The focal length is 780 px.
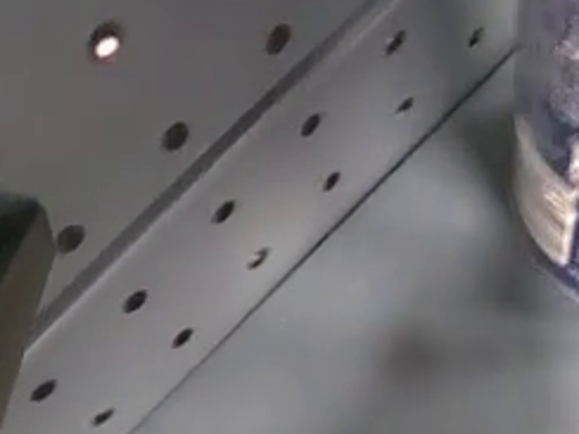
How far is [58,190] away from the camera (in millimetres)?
122

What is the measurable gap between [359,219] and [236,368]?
4.6 centimetres

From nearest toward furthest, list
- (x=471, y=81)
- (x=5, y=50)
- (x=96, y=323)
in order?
(x=5, y=50), (x=96, y=323), (x=471, y=81)

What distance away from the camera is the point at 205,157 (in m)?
0.14

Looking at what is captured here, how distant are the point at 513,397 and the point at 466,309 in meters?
0.02

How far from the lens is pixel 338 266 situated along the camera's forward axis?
0.18 metres

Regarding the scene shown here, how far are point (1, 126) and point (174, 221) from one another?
0.04m

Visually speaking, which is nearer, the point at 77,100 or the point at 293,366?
the point at 77,100

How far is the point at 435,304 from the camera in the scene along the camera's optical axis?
0.18 m

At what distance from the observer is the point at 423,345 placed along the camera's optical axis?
0.17 meters

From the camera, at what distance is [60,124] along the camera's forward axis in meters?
0.12

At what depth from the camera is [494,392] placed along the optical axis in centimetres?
16.4

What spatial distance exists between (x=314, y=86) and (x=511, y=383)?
7.5cm

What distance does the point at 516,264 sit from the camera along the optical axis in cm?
17.6

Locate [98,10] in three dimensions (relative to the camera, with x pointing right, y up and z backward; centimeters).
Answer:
(-2.6, 2.8, -10.9)

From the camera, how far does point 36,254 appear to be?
0.390ft

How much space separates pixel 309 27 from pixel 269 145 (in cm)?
2.4

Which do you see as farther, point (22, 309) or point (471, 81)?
point (471, 81)

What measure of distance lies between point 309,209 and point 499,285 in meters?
0.05

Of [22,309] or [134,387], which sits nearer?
[22,309]

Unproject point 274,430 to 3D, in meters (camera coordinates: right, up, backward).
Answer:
(-0.003, -0.048, -0.171)

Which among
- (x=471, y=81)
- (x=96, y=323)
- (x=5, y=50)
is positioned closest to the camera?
(x=5, y=50)

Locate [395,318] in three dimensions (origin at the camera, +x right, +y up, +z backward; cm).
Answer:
(2.4, -2.3, -17.6)
